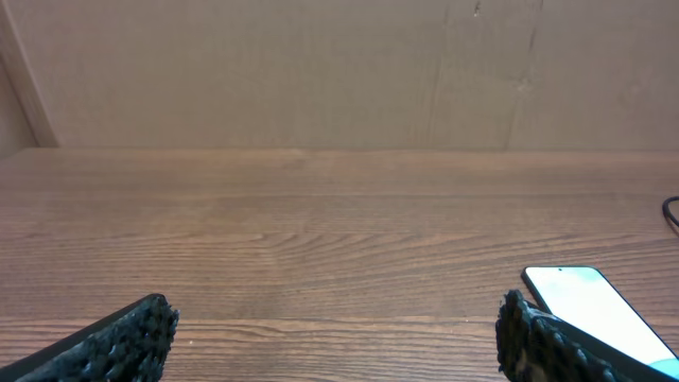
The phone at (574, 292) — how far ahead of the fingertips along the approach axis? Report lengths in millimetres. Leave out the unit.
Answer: 177
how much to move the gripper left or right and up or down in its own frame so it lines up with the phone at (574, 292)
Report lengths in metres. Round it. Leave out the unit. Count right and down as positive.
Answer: (0.22, 0.15)
